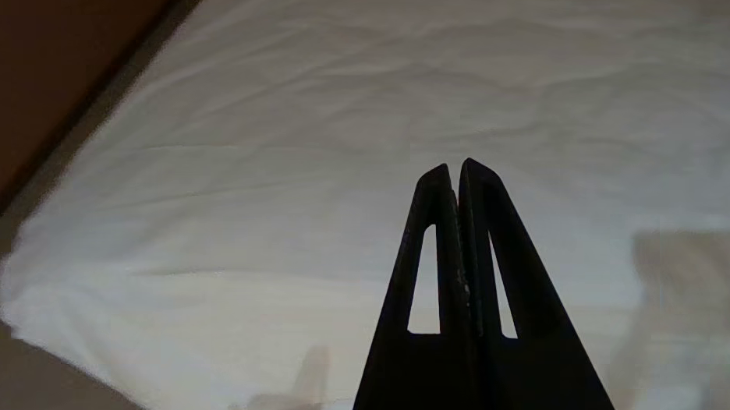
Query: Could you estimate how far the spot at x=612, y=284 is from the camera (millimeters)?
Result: 402 millimeters
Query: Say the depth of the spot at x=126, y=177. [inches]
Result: 20.9 inches
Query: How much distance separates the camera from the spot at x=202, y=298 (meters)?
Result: 0.455 meters
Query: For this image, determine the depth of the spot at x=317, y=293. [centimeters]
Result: 43.5 centimeters
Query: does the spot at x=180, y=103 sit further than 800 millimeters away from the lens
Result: nope
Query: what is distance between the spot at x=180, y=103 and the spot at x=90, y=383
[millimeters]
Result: 710 millimeters
